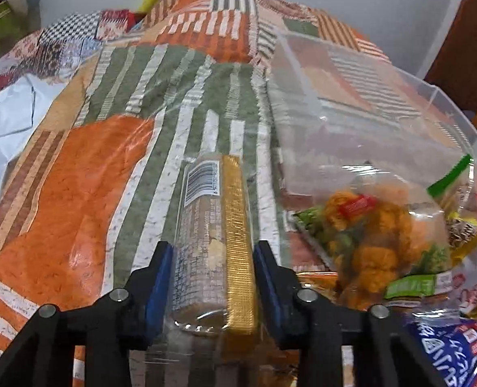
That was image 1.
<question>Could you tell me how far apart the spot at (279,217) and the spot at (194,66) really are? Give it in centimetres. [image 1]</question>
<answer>18.2</answer>
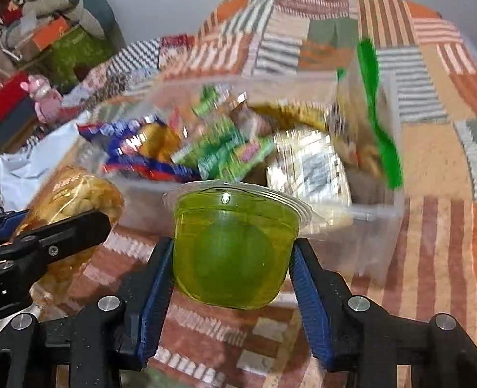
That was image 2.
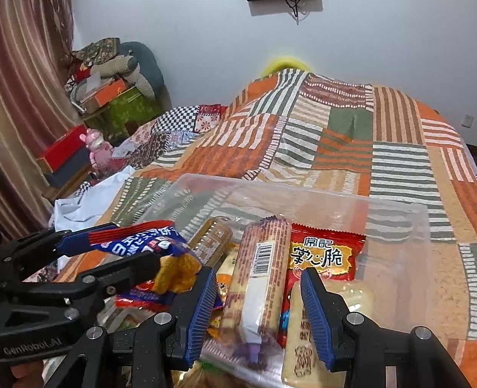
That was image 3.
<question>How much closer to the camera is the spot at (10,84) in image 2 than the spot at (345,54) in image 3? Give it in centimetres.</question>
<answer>23.7</answer>
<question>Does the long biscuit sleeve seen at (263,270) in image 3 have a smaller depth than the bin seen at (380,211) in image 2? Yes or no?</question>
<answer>No</answer>
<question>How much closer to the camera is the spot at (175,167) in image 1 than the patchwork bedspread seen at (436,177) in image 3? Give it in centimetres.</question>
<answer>12.9</answer>
